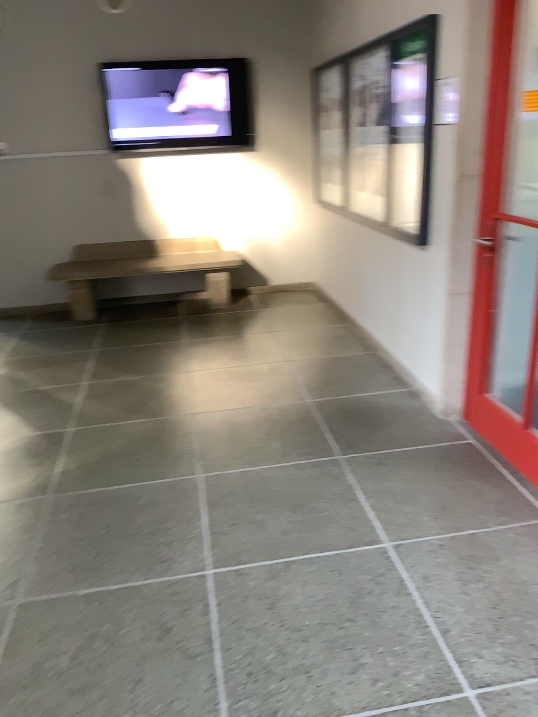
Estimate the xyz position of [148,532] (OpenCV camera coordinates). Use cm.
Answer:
(-50, 72, 245)

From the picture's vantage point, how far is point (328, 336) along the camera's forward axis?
4629 mm

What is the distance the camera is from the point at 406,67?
3258 millimetres

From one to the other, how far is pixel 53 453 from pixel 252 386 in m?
1.26

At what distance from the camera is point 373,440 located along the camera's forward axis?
3086mm

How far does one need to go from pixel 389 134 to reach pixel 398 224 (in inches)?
20.8

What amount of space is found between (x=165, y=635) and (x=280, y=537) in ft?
2.00

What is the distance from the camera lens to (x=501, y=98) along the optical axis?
2.52 metres

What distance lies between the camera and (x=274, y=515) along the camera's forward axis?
2520 mm

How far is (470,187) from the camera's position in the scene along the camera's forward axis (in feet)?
8.92

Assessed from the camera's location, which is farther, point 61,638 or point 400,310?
point 400,310

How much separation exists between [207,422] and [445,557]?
1564 millimetres

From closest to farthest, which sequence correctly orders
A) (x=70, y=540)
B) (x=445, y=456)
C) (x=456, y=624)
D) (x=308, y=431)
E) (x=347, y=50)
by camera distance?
(x=456, y=624), (x=70, y=540), (x=445, y=456), (x=308, y=431), (x=347, y=50)

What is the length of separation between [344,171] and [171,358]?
193 cm

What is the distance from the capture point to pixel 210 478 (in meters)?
2.81

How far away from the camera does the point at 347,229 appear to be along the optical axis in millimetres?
4676

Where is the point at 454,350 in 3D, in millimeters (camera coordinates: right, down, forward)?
(949, -32, 3090)

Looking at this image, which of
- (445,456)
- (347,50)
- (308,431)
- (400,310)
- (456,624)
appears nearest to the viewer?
(456,624)

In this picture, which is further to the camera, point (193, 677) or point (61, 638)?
point (61, 638)

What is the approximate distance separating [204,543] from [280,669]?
67 centimetres

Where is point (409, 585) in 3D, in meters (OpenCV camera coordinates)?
(0.49, 0.80, 2.10)

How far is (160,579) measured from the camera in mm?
2186

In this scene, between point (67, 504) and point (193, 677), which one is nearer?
point (193, 677)
